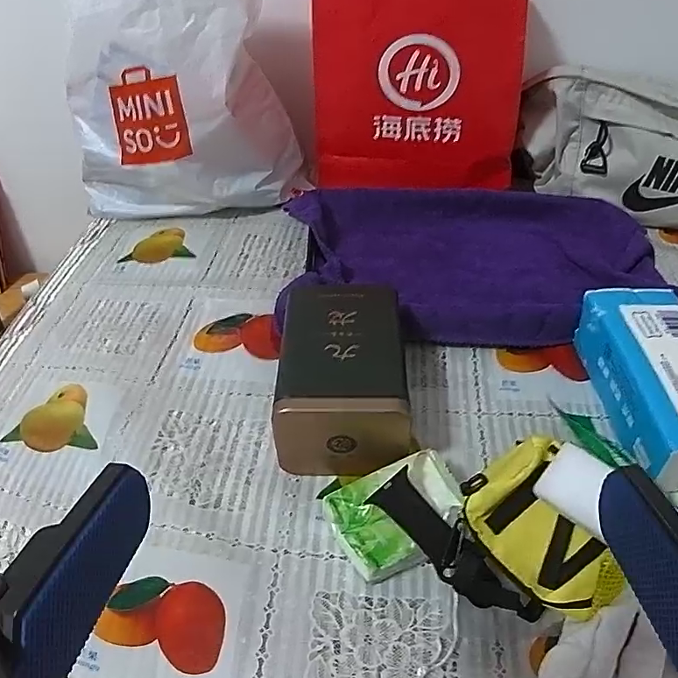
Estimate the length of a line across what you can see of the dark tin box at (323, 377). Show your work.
Physical size: about 7.9 cm
Edge pixels: (275, 385), (405, 365)
Size in pixels = sqrt((405 - 275)^2 + (385 - 365)^2) = 132 px
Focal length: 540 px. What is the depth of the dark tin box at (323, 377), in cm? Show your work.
Distance = focal length * physical size / size in pixels = 540 * 7.9 / 132 = 32.3 cm
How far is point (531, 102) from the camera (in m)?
0.615
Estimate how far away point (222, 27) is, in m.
0.442
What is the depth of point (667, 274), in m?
0.532
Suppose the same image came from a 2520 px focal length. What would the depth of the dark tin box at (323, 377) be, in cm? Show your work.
Distance = focal length * physical size / size in pixels = 2520 * 7.9 / 132 = 150.8 cm
